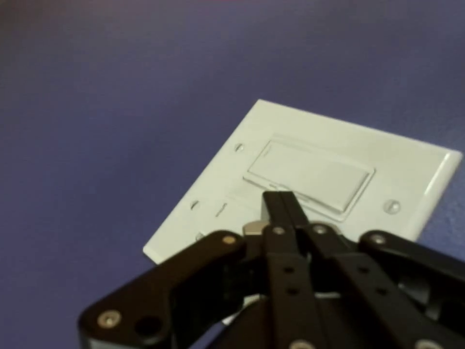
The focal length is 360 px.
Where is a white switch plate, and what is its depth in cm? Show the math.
Location: (407, 160)
Endpoints: (193, 182), (461, 158)
Size in the image = √((461 - 193)² + (182 - 158)²) = 269 px
Real size ≈ 14.2 cm
Distance from the camera = focal length · real size / size in the image = 360 · 14.2 / 269 = 19.0 cm
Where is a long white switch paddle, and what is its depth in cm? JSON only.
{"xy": [310, 175], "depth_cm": 19.4}
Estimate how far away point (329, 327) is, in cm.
8.4
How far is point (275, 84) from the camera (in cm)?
24.8
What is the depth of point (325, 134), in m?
0.205
